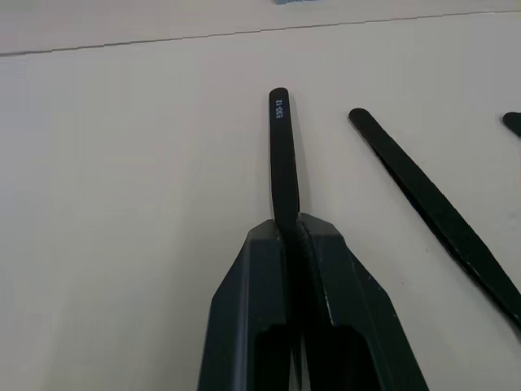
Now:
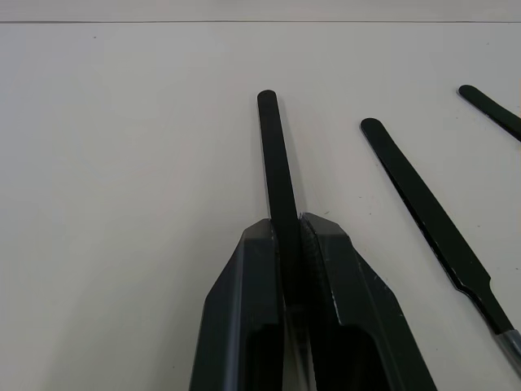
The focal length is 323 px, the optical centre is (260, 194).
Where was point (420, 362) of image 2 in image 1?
on the gripper
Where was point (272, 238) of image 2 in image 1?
on the gripper
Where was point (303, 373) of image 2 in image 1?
on the gripper
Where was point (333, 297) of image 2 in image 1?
on the gripper
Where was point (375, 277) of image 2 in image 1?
on the gripper
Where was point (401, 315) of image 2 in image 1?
on the gripper
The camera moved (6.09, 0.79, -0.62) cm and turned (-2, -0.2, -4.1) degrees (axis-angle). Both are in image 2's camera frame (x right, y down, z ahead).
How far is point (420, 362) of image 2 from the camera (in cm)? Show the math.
Same point in image 1: it moves with the camera, so can't triangulate
Depth by eye ≈ 5.4 cm
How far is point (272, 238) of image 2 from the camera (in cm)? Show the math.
Same point in image 1: it moves with the camera, so can't triangulate
Depth by eye ≈ 7.5 cm
